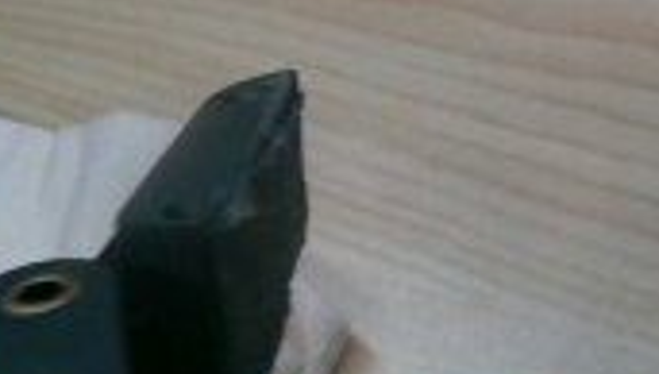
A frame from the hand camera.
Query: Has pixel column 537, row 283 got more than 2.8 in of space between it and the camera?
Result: Yes.
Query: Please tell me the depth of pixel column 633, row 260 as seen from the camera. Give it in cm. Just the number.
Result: 14.7
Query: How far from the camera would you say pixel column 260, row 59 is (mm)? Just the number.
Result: 217
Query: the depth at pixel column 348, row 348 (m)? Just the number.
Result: 0.159
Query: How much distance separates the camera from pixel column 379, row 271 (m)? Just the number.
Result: 0.166
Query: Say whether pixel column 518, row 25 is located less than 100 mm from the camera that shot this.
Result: No.
